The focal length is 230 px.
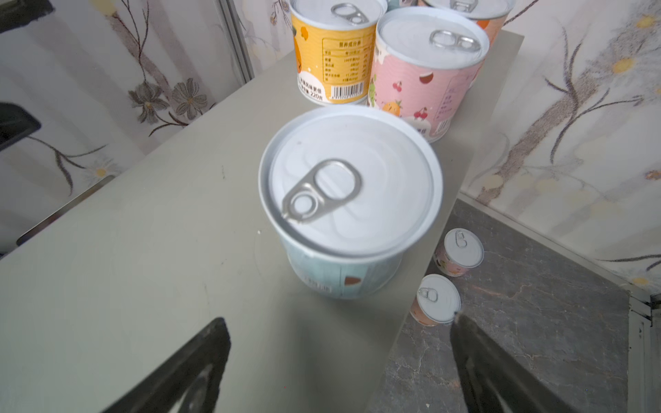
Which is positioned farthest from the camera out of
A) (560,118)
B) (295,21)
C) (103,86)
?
(103,86)

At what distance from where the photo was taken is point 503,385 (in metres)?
0.066

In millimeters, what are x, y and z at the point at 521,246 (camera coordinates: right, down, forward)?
(407, 102, 524)

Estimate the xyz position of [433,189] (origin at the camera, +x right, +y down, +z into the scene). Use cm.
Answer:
(3.9, -0.3, 9.7)

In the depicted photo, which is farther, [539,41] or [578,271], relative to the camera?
[578,271]

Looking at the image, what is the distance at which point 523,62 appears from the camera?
38.7cm

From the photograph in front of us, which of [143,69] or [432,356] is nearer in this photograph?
[432,356]

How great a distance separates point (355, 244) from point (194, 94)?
82.2 cm

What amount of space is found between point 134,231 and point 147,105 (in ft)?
2.145

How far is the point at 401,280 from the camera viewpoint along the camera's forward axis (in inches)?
5.36

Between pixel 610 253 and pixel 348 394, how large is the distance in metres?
0.697

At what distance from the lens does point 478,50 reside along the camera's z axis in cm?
15.2

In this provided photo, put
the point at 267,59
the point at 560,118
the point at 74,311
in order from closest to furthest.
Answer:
the point at 74,311, the point at 560,118, the point at 267,59

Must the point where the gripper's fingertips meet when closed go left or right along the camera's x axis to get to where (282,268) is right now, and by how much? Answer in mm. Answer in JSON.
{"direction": "left", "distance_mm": 33}

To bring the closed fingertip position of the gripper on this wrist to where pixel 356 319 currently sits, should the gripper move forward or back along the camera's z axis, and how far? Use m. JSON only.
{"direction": "forward", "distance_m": 0.031}

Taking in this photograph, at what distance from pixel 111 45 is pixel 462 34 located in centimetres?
70.9

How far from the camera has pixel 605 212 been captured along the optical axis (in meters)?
0.458

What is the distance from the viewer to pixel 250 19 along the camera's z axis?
2.142 feet

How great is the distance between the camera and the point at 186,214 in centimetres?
15.4

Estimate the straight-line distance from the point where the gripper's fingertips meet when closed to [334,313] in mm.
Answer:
34

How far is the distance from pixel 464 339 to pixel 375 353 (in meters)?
0.049

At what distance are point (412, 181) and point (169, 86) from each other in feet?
2.575

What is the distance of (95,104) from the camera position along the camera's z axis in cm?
53.1

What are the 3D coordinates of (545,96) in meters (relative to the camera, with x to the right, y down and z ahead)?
(0.352, -0.163, 0.400)

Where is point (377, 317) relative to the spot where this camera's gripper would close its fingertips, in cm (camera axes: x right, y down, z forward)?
(2.2, 1.0, 3.2)

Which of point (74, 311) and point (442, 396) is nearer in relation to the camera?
point (74, 311)

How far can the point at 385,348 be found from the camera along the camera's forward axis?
0.119 m
